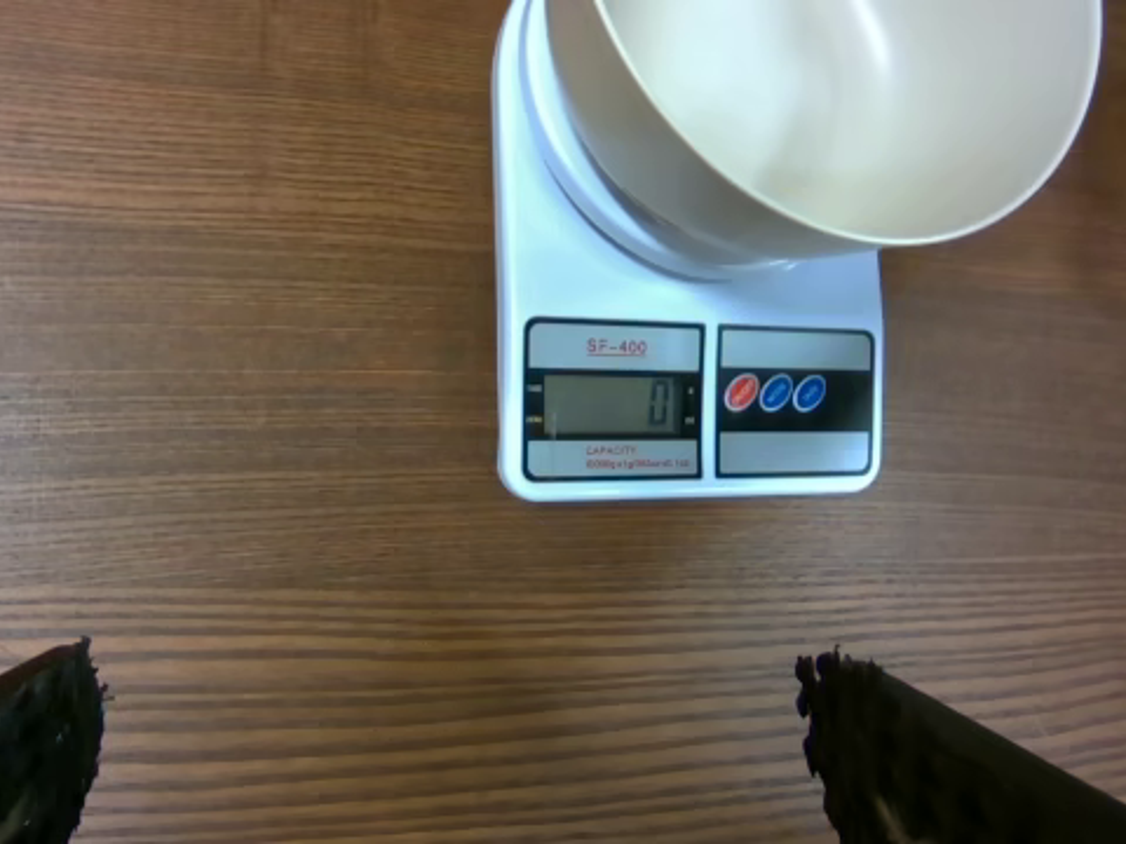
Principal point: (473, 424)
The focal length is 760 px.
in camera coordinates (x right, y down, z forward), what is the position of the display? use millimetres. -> (42, -7, 262)
